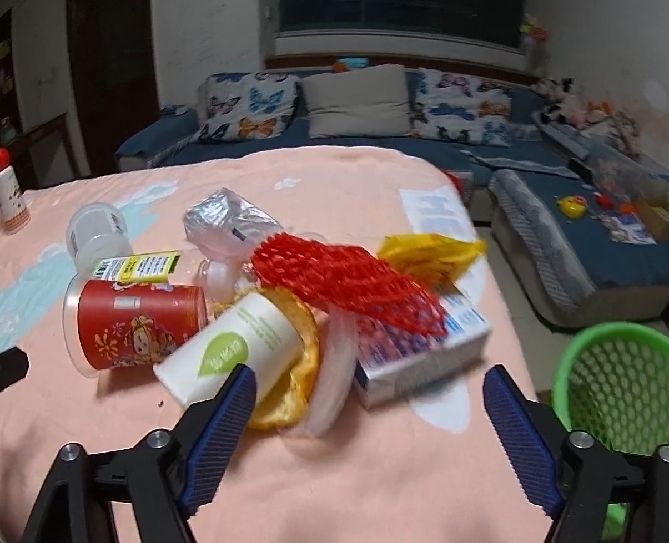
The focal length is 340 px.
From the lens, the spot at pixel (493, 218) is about 157.1 centimeters away.
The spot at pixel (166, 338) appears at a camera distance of 23.7 centimeters.
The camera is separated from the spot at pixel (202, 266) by 29.8 centimeters.
